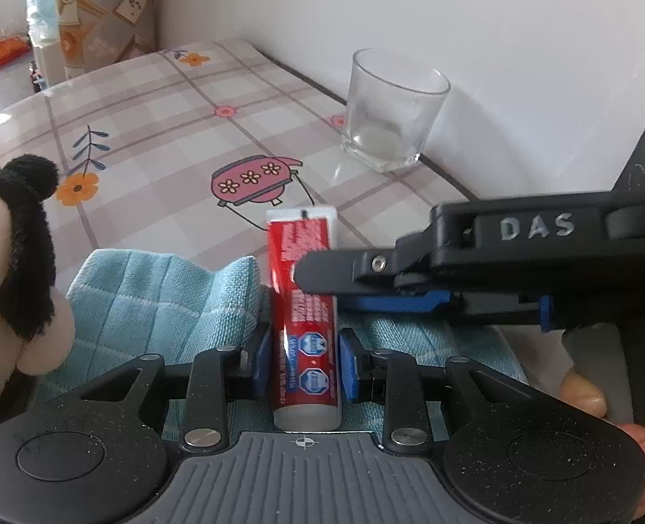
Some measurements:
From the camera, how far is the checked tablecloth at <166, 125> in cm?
Approximately 25.3 centimeters.

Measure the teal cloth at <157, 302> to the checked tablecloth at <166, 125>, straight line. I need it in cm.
Approximately 17.4 centimeters.

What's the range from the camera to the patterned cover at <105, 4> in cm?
Approximately 38.1 centimeters.

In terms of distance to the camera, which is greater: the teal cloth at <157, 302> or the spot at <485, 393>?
The teal cloth at <157, 302>.

